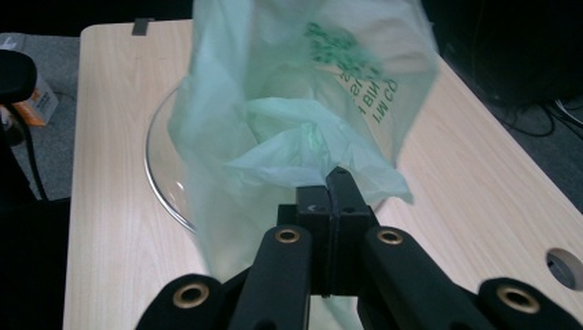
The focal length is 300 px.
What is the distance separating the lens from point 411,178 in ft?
1.29

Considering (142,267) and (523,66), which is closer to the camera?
(142,267)

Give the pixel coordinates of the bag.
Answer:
(289,96)

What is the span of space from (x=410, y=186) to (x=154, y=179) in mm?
313

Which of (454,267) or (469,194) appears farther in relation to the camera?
(469,194)

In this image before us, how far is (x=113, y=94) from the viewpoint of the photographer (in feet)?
1.31

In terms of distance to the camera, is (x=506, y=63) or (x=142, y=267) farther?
(x=506, y=63)

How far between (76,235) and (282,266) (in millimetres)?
318

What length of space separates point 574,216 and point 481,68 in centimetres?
141.6

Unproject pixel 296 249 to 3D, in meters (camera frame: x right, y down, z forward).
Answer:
(0.001, 0.019, 0.068)

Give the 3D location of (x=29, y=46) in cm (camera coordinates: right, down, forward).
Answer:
(-113.8, -51.7, 129.3)

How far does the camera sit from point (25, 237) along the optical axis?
1.220ft

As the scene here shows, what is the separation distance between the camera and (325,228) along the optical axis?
0.08m

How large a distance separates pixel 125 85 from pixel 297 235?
0.43 metres

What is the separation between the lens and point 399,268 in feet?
0.20

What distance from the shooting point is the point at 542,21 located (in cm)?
125.5

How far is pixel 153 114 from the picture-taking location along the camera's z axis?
391 mm

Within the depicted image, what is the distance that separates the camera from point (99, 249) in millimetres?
290
